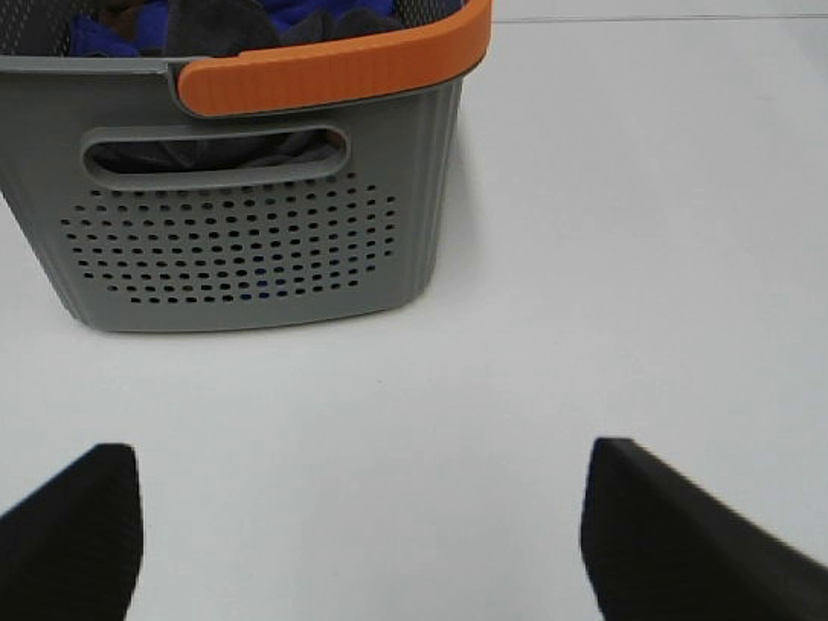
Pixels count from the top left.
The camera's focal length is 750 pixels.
Input: Straight-line distance, gripper fingertips to the grey perforated basket @ <256, 254> (centimetres)?
Output: 28.9 cm
Input: Tell me whether the towel @ <224, 11> is left or right of the end effector.
Output: left
Input: How deep is the towel @ <224, 11> relative to the fingertips, in the gripper's pointing direction (centimetres)?
Output: 37.3 cm
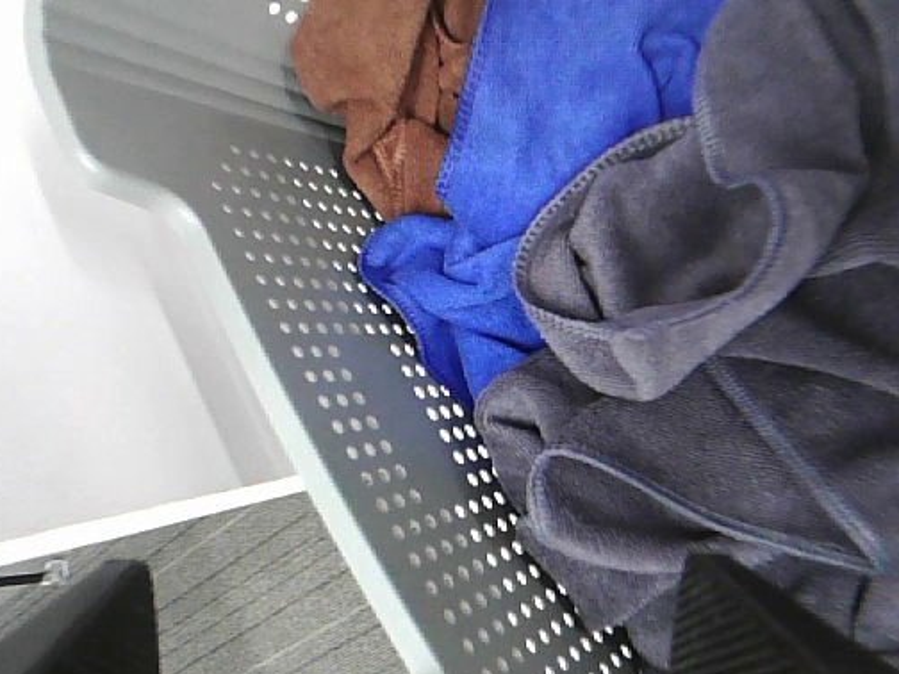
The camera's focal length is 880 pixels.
Input: Straight-line distance, gripper fingertips to the blue towel @ <541, 145> (centimetres)?
Output: 25.6 cm
Input: Tell me whether the dark grey towel @ <773, 321> is left or right of the end effector.
Output: right
Input: How deep is the brown towel @ <382, 91> relative to the fingertips, in the gripper's pointing direction (centimetres)?
Output: 27.9 cm
